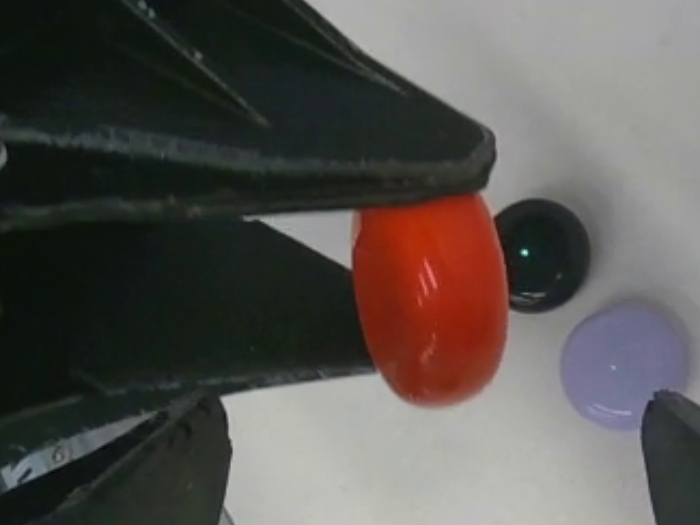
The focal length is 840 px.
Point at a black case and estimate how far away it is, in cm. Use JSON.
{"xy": [539, 250], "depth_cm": 34.6}
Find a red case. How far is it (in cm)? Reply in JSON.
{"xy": [431, 300], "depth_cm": 14.3}
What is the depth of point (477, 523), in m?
0.367
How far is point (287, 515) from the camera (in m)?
0.409
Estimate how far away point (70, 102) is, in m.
0.130
